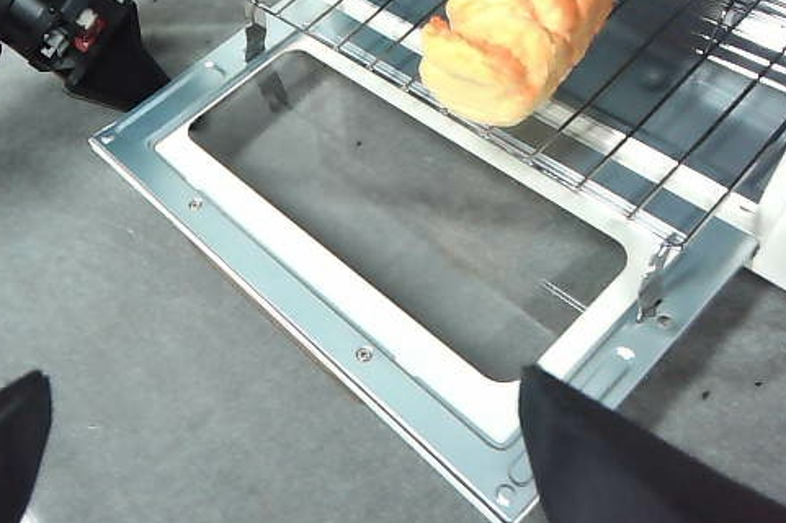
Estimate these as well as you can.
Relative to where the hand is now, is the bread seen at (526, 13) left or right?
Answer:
It's right for the bread seen at (526, 13).
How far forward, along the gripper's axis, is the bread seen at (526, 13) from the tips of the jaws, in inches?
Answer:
About 7.8 in.
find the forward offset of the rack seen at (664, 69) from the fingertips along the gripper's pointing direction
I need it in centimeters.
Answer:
The rack seen at (664, 69) is 29.4 cm ahead.
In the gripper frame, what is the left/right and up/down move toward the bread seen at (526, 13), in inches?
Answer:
Shift 3.8 in right and 1.6 in up.
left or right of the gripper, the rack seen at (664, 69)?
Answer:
Right for the rack seen at (664, 69).
